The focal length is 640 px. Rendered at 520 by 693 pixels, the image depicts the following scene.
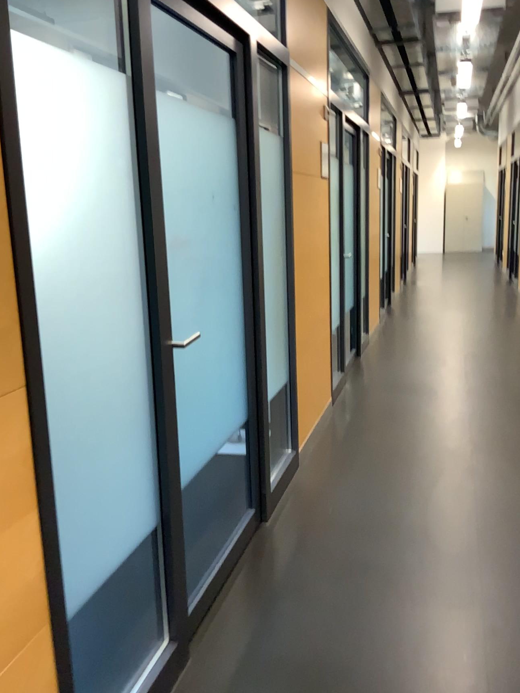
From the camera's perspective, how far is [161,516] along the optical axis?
6.25ft

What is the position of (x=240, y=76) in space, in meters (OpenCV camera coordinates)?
(-0.08, -1.06, 2.51)

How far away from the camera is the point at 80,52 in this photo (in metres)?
1.41

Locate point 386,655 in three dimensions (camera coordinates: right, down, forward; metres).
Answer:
(0.40, 0.97, 2.05)

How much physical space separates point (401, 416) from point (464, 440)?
55 cm

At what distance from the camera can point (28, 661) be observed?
129 centimetres

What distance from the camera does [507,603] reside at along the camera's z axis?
2.29 metres

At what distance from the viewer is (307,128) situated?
359 centimetres

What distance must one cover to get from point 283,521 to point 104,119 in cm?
198

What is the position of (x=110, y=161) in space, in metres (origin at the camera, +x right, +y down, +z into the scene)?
(-0.37, -0.46, 1.58)

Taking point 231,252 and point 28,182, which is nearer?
point 28,182

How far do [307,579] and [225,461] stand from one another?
120 centimetres

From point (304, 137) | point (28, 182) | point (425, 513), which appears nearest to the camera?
point (28, 182)

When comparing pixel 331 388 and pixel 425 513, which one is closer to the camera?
pixel 425 513

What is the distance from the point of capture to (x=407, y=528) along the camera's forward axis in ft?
9.28

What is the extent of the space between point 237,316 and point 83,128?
51.3 inches

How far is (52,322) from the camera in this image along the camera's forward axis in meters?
1.34

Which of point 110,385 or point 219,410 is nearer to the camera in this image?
point 110,385

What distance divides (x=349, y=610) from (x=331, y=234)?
2.65m

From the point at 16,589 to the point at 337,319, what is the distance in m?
3.61

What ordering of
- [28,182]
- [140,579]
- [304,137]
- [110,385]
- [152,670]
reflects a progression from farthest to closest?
1. [304,137]
2. [140,579]
3. [152,670]
4. [110,385]
5. [28,182]

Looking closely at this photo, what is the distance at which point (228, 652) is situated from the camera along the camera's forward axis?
209 cm

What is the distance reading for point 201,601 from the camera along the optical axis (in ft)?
7.60
